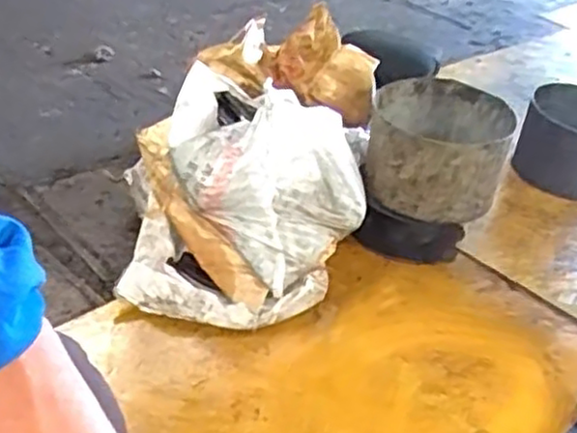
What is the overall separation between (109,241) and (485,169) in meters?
0.75

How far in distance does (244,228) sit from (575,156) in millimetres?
908

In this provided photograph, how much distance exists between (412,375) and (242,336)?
304mm

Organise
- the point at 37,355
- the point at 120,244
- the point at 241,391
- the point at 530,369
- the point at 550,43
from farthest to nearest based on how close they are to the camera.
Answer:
the point at 550,43
the point at 120,244
the point at 530,369
the point at 241,391
the point at 37,355

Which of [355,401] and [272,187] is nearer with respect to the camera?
[355,401]

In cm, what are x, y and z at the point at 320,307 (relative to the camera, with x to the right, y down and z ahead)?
(6.1, 17.4, 135.8)

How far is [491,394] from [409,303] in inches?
10.18

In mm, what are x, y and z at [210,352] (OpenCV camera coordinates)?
(-134, 232, 1217)

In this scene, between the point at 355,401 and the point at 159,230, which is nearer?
the point at 355,401

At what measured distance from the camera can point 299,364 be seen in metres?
1.24

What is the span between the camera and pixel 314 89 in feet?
5.15

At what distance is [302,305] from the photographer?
52.26 inches

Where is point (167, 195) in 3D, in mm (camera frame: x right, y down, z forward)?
(-228, -39, 1340)

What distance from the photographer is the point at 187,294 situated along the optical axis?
1.25m

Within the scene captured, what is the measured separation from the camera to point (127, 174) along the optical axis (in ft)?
5.21

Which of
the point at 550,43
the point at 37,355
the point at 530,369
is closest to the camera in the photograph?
the point at 37,355

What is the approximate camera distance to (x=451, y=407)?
3.905 feet

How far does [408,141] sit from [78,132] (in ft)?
2.77

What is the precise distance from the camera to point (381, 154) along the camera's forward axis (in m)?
1.39

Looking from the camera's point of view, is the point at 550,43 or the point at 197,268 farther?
the point at 550,43

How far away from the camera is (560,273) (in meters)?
1.53

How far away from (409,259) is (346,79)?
414 mm

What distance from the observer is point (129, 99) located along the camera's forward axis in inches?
74.93
